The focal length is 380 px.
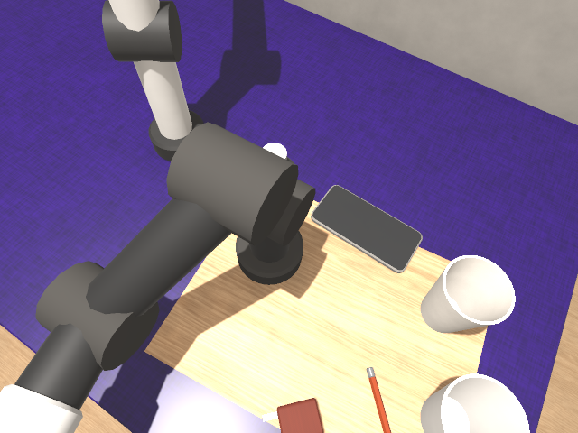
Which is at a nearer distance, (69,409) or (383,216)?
(69,409)

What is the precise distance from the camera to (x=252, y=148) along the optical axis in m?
0.258

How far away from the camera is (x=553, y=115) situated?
0.645 m

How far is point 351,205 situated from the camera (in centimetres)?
53.2

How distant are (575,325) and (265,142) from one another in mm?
1419

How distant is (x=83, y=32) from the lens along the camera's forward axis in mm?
696

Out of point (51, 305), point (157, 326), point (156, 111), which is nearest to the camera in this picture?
point (51, 305)

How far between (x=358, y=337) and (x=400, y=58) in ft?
1.703

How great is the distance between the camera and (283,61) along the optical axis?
68.0cm

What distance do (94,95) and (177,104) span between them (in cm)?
22.6

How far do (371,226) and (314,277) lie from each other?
0.351 feet

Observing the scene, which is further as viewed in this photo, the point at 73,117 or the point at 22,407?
the point at 73,117

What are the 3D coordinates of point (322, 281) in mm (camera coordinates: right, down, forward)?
(44, 84, 485)

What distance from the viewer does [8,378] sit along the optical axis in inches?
47.33

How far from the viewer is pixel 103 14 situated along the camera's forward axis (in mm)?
385

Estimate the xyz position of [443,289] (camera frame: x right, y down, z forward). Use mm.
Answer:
(159, 74, 385)

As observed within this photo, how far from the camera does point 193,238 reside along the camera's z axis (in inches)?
10.52

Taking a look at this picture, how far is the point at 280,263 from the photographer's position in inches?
17.98

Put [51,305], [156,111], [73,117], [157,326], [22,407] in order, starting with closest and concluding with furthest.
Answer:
1. [22,407]
2. [51,305]
3. [157,326]
4. [156,111]
5. [73,117]

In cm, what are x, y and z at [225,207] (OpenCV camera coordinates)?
(-4.2, -0.6, 24.6)

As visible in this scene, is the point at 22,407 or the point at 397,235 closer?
the point at 22,407

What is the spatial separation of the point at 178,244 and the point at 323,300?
25.3 cm

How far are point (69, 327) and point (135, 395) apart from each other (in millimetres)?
165
